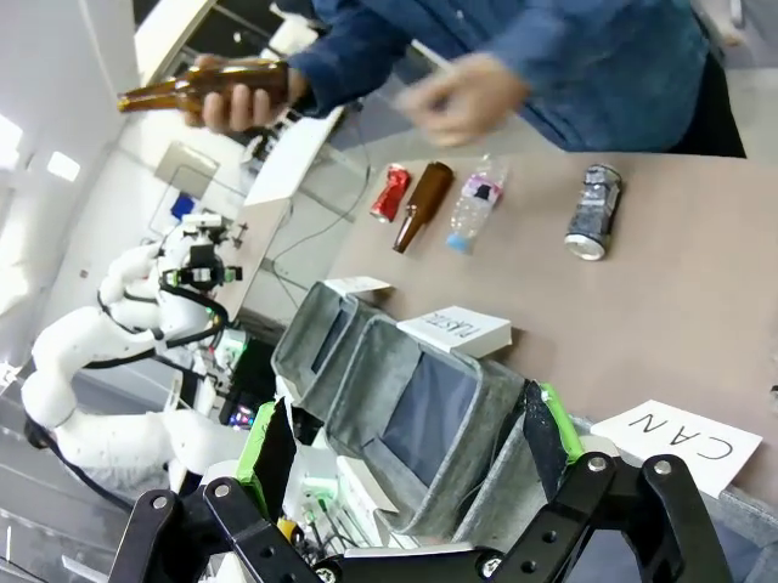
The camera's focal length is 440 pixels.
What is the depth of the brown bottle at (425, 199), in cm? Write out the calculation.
Physical span ≈ 19.7 cm
Opposite edges: (396, 251), (445, 165)
Span in pixels = √((445 − 396)² + (251 − 165)²) = 99 px
Distance from the camera = focal length × physical span ÷ span in pixels = 440 × 19.7 ÷ 99 = 87.6 cm
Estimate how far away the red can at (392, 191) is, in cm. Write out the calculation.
Physical span ≈ 12.8 cm
Opposite edges: (380, 220), (402, 168)
Span in pixels = √((402 − 380)² + (220 − 168)²) = 56 px
Distance from the camera = focal length × physical span ÷ span in pixels = 440 × 12.8 ÷ 56 = 100.6 cm
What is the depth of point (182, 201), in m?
4.638
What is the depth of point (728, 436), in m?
0.268
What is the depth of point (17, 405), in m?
3.116
